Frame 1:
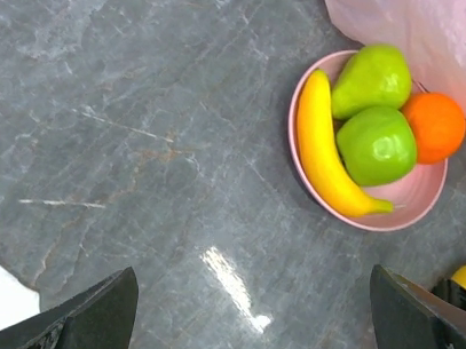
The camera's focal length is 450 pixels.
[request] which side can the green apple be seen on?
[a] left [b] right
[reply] b
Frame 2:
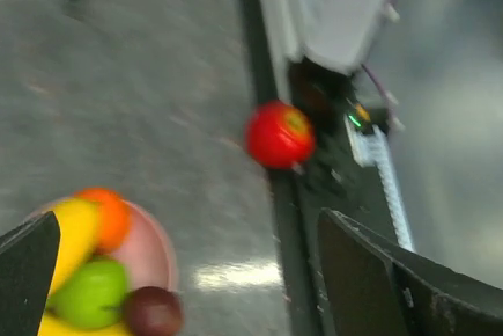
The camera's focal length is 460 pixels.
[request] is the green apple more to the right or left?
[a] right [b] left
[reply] b
